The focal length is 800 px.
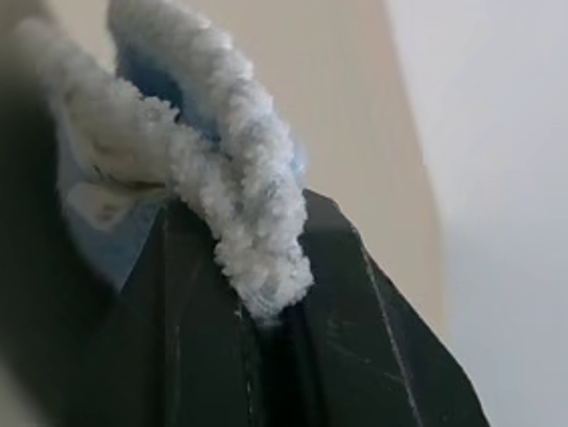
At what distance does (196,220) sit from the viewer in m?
0.074

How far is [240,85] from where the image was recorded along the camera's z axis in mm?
79

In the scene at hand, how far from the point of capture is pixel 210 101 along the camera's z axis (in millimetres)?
81

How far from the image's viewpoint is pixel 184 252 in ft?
0.234

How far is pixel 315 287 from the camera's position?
0.230 feet

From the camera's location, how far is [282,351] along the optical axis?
6.9 centimetres

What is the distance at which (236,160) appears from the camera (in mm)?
76

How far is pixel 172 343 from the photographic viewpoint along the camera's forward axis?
6.4cm

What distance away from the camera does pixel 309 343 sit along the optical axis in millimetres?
67
